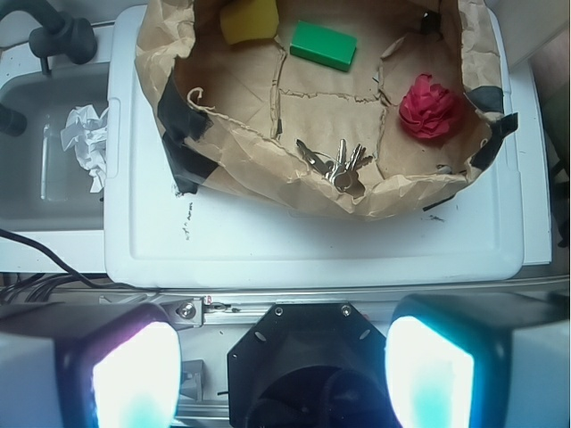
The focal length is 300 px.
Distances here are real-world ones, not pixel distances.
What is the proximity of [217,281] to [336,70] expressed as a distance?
0.765ft

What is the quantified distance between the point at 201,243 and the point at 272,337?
0.348 ft

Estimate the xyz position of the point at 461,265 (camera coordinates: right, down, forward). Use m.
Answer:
(0.178, 0.044, 0.267)

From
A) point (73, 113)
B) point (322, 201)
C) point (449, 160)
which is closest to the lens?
point (322, 201)

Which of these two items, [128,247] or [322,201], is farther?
[128,247]

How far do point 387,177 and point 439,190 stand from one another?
12.1cm

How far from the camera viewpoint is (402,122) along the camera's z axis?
0.270m

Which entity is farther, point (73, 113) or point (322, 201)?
point (73, 113)

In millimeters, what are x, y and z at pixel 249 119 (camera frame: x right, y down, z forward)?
(-21, -95, 279)

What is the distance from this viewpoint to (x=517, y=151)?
0.904 ft

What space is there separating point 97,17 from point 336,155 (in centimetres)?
30.2

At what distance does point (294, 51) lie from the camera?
277 mm

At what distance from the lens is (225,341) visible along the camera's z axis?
272 millimetres

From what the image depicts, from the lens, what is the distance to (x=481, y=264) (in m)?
0.267

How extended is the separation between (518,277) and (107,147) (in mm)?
427

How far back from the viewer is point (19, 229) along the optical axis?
0.301 metres

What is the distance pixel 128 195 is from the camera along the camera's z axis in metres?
0.280

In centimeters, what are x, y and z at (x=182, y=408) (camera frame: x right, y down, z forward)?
(-8.4, 17.9, 26.6)

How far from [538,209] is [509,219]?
0.037 m

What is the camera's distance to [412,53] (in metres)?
0.275

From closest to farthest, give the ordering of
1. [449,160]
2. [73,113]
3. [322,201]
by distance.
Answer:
[322,201]
[449,160]
[73,113]

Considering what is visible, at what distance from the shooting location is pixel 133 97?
28.6 centimetres

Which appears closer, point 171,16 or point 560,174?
point 171,16
